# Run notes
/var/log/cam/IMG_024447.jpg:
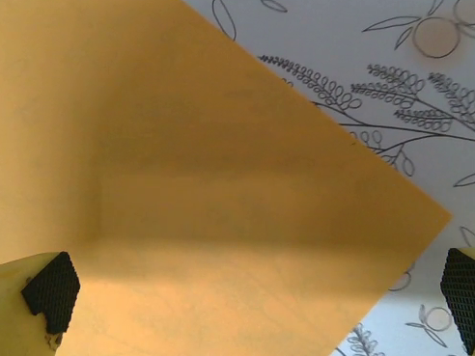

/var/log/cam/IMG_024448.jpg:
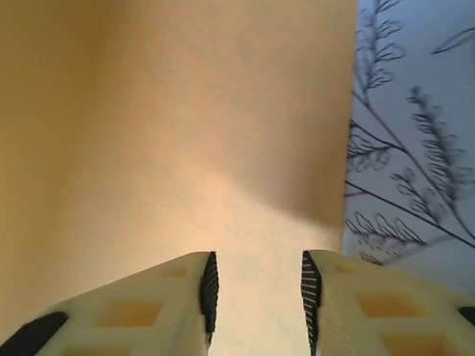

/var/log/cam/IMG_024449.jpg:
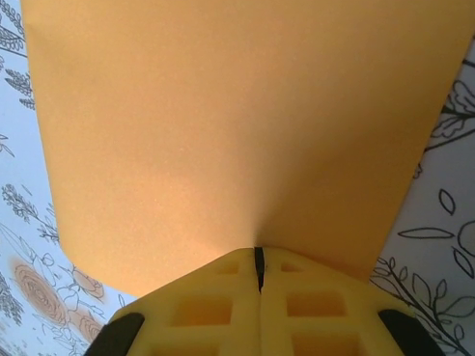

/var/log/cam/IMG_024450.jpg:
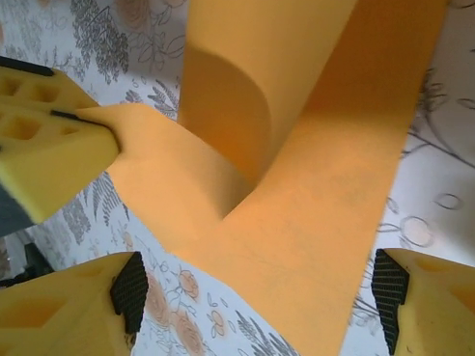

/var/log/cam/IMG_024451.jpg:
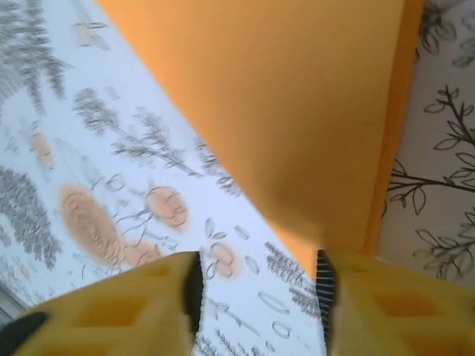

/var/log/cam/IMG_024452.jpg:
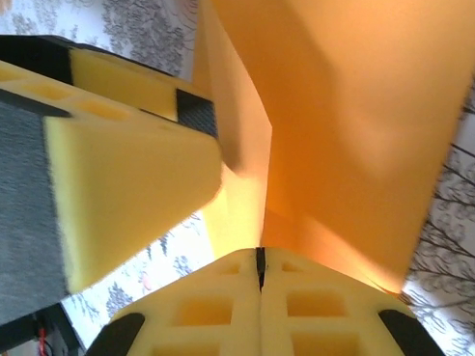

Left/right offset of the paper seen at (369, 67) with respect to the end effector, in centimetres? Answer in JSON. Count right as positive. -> {"right_cm": 2.7}
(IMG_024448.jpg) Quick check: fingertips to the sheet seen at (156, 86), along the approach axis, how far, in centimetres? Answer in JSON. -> {"result_cm": 5.1}
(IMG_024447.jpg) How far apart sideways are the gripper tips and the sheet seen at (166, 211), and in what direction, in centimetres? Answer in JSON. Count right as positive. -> {"right_cm": -2.6}
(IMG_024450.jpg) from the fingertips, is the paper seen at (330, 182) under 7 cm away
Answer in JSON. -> {"result": true}
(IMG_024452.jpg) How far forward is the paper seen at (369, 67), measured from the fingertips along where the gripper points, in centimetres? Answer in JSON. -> {"result_cm": 2.0}
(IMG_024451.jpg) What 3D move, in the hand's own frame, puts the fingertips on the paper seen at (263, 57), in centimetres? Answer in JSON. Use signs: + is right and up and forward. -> {"right_cm": 0.1, "up_cm": 4.8, "forward_cm": 2.0}
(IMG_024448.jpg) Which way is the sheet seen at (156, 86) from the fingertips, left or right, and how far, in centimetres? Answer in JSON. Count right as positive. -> {"right_cm": -3.4}
